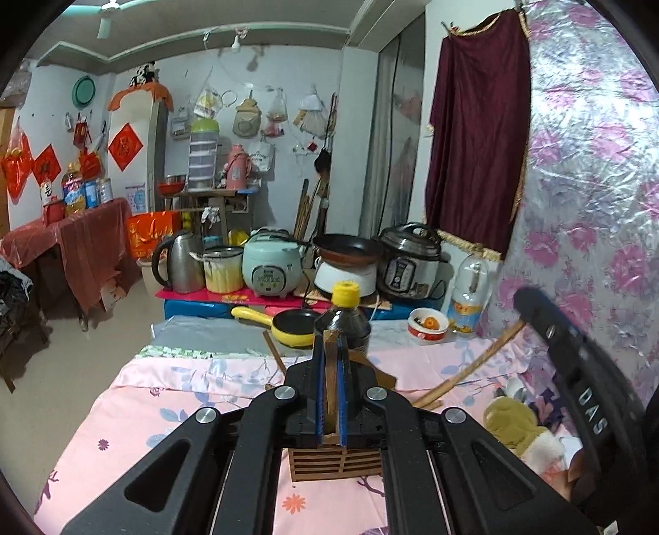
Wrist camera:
- Can I get the width of the yellow cap at (346,290)? [meters] Roughly is fine.
= 0.03
- Of the slatted wooden utensil holder at (330,461) and the small yellow pan, which has the smaller depth?
= slatted wooden utensil holder
- Which is closer to where the photo was taken from, the yellow cap at (346,290) or the pink floral cloth at (152,394)?
= yellow cap
- Measure the straight-line distance from the yellow cap at (346,290) to the pink floral cloth at (152,394). [meters] Roughly is fine.
= 0.44
